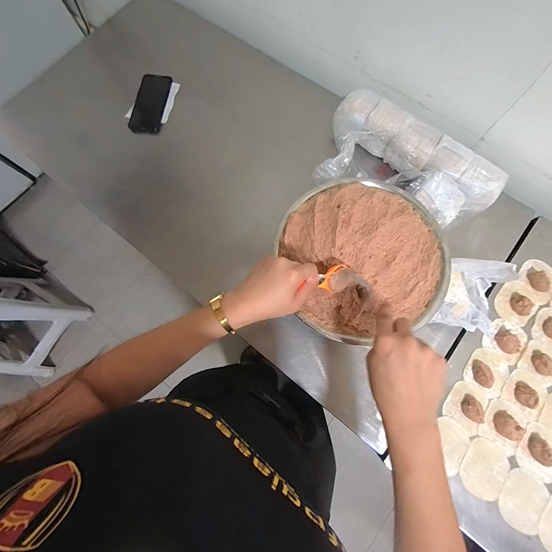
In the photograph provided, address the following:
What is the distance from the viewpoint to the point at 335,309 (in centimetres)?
42.6

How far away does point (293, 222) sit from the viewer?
463 millimetres

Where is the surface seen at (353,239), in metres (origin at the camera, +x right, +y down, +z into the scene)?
(0.124, -0.059, 0.431)

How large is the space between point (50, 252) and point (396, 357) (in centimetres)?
181.2

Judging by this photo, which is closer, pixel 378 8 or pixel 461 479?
pixel 461 479

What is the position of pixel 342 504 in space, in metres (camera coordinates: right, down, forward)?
(0.266, 0.917, 1.079)

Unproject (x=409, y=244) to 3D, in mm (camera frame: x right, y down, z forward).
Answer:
(225, -54, 455)

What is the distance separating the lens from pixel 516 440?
474mm

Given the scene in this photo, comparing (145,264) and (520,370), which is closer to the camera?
(520,370)

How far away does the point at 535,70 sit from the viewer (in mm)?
443

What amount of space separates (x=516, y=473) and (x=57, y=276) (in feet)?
6.317

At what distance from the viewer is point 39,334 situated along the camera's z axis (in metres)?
1.173

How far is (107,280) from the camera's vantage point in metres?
1.442

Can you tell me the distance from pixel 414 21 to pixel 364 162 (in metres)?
0.264

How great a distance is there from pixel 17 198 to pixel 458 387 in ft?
7.219

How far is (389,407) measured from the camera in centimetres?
26.8

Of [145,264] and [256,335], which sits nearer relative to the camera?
[256,335]

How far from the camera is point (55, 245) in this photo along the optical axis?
146.2 centimetres

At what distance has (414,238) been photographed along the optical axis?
462mm

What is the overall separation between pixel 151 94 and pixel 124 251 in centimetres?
94.6

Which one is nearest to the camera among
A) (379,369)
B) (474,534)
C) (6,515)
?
(6,515)

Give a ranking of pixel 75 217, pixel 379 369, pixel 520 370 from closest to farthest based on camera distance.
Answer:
pixel 379 369, pixel 520 370, pixel 75 217

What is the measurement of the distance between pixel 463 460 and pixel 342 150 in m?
0.599
